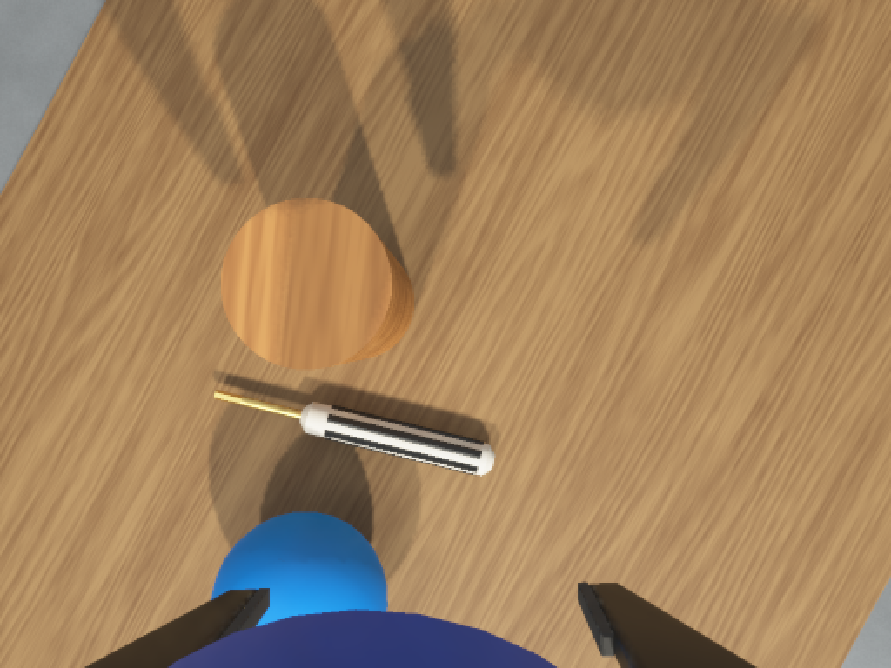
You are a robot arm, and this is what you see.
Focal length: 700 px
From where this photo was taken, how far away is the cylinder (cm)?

17.0 cm

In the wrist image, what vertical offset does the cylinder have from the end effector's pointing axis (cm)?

Up: 6.7 cm

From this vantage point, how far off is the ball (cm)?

20.8 cm

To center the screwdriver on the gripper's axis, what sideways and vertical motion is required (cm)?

Left: 2.0 cm and up: 2.0 cm

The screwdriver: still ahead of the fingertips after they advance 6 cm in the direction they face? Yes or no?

Yes

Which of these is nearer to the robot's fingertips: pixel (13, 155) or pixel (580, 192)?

Pixel (580, 192)

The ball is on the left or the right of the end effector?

Left

